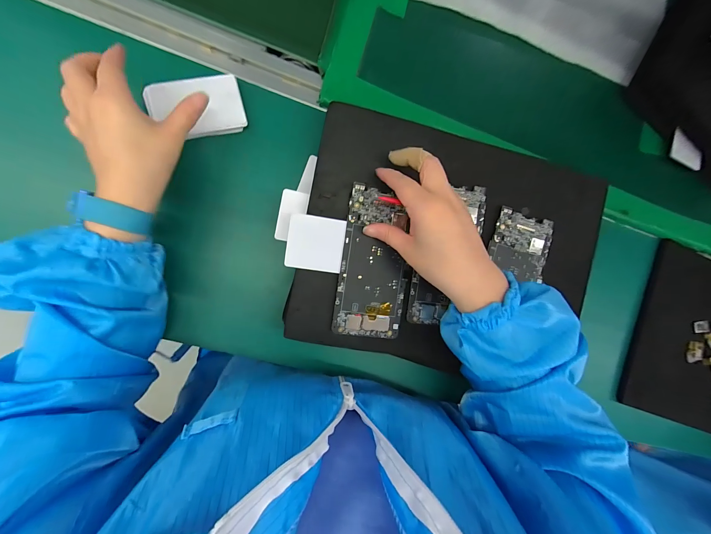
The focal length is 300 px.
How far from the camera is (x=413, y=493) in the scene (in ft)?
0.601

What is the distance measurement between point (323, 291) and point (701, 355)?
1.870 feet

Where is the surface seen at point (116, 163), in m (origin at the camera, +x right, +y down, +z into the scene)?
(-0.191, -0.083, 0.241)

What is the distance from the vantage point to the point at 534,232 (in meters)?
0.346

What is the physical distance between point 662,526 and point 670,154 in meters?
0.716

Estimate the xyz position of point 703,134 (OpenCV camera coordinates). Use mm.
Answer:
(498, -190, 430)

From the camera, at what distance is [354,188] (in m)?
0.309

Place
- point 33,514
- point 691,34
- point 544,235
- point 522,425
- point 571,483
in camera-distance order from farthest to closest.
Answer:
point 691,34 → point 544,235 → point 522,425 → point 571,483 → point 33,514

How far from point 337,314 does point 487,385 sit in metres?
0.166

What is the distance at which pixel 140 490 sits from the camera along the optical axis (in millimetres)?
191

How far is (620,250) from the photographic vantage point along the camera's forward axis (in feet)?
1.686

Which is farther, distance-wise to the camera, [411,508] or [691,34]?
[691,34]

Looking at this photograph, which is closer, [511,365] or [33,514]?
[33,514]

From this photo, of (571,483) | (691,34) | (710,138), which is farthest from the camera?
(710,138)

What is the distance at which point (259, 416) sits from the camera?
0.235 metres

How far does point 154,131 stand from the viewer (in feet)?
0.832

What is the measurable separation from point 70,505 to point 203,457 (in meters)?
0.072

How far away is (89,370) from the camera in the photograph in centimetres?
24.2

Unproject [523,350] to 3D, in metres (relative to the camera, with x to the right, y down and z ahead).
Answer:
(0.146, 0.073, 0.262)

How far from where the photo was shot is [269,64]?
14.26 inches

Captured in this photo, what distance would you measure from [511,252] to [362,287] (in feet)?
0.580

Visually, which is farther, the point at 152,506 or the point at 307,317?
the point at 307,317

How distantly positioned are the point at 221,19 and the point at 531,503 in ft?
2.960
